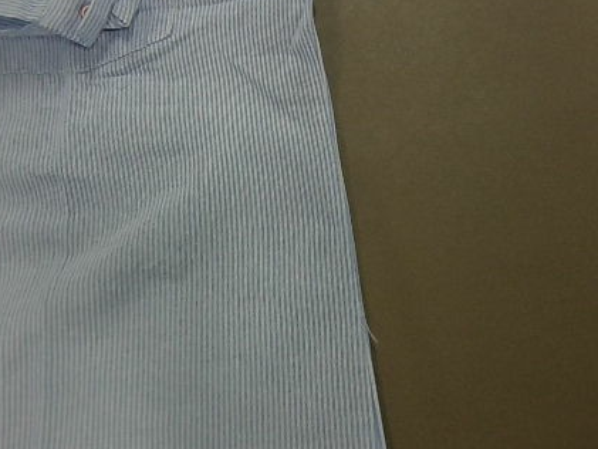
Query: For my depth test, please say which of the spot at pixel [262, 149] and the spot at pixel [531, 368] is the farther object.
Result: The spot at pixel [262, 149].
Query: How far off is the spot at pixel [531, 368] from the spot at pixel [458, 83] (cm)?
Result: ~14.9 centimetres.
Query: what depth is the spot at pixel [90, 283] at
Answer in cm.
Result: ~32.9 centimetres.
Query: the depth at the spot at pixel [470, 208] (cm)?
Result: ~32.3 centimetres.
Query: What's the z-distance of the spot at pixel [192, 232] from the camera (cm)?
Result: ~33.1 centimetres.
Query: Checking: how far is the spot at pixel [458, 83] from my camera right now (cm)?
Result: ~34.3 centimetres.
